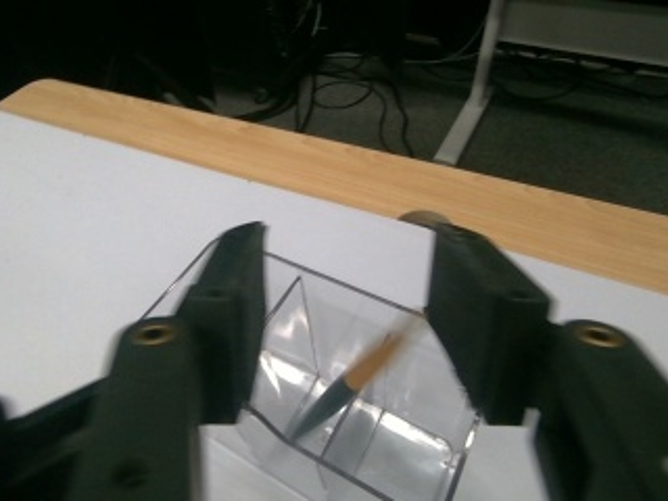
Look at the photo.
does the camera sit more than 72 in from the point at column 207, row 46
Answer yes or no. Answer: No
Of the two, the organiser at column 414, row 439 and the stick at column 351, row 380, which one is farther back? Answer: The organiser
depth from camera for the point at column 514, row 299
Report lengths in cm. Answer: 7.7 cm
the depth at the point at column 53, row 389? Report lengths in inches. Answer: 10.5 in
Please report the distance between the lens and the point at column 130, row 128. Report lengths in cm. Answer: 47.8 cm
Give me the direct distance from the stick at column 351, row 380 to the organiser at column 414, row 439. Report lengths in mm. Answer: 90 mm
